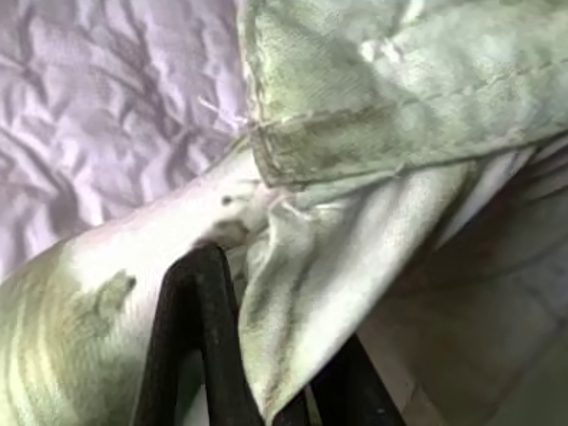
The spot at pixel (23, 221) vs the spot at pixel (142, 122), which is nearer the lens?
the spot at pixel (23, 221)
The spot at pixel (142, 122) from the spot at pixel (20, 164), distance, in cm?
13.8 centimeters
How much more depth does the spot at pixel (174, 69) have than the spot at pixel (20, 164), in cm?
16.2 centimeters
Please determine how far apart the spot at pixel (23, 221) and the spot at pixel (174, 69) are. Measure in cm.
27.7 centimeters
